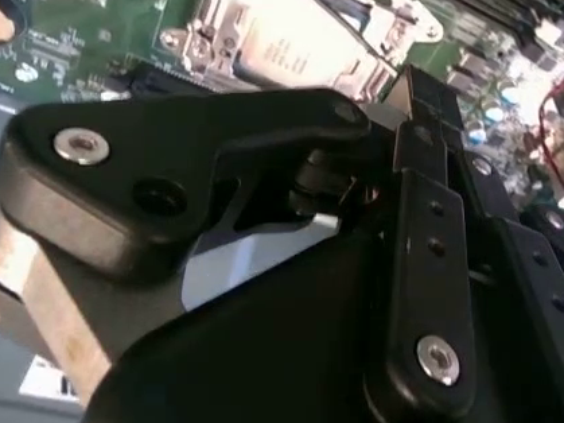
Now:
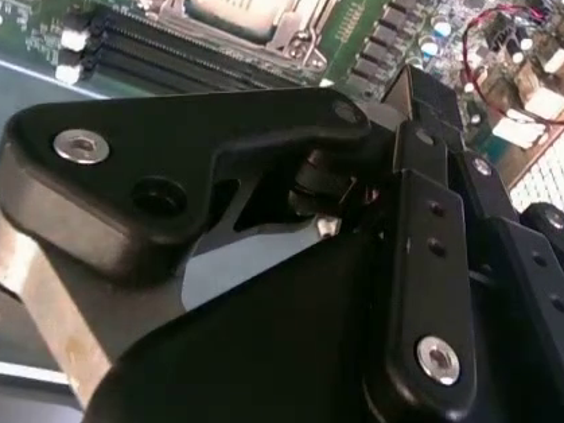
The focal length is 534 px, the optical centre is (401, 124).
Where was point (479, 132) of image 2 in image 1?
[539, 195]
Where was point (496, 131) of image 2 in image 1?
[562, 202]
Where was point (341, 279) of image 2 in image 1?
on the gripper
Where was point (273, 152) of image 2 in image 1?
on the gripper
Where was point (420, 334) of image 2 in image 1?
on the gripper
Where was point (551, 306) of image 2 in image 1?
on the gripper
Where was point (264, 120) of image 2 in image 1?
on the gripper
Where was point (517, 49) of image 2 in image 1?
out of view
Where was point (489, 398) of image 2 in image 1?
on the gripper
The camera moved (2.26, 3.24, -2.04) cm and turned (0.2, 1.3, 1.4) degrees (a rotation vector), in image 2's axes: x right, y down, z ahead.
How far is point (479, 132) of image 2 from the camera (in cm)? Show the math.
Same point in image 1: (539, 195)
Lens distortion: small
Corrected for the turn = (539, 195) rotated by (-0.2, -1.3, -1.4) degrees = (528, 193)
Shift in y = 193 - 132 = 61 px
Pixels from centre = 193 - 124 = 69 px
Depth = (focal length * move down - pixels from centre * move ahead) / shift = (534 * 3.24 - 69 * (-2.04)) / 61 = (1730.16 - (-140.76)) / 61 = 1870.92 / 61 = 30.7 cm
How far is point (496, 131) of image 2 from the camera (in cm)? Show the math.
Same point in image 1: (562, 202)
Lens distortion: small
Corrected for the turn = (562, 202) rotated by (-0.2, -1.3, -1.4) degrees = (551, 200)
Shift in y = 200 - 131 = 69 px
Pixels from centre = 200 - 124 = 76 px
Depth = (focal length * move down - pixels from centre * move ahead) / shift = (534 * 3.24 - 76 * (-2.04)) / 69 = (1730.16 - (-155.04)) / 69 = 1885.2 / 69 = 27.3 cm
